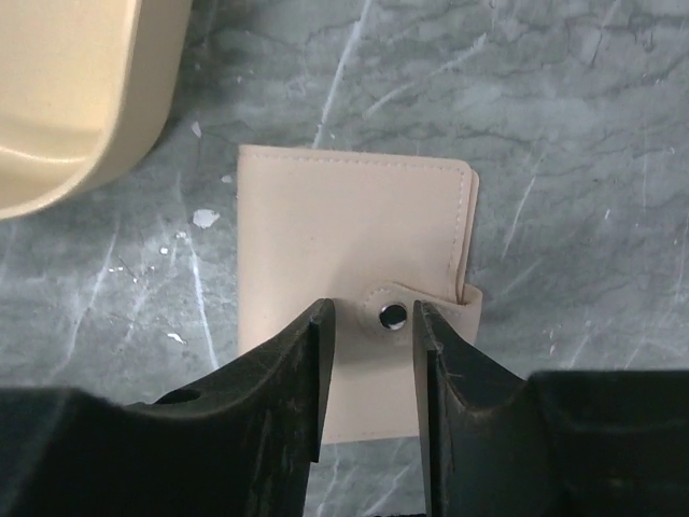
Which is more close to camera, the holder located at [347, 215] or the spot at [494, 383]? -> The spot at [494, 383]
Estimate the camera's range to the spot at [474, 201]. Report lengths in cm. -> 16.1 cm
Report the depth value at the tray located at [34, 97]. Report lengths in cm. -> 14.9 cm
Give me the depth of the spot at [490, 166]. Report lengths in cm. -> 15.8 cm
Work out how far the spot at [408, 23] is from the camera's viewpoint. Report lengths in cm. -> 14.5 cm
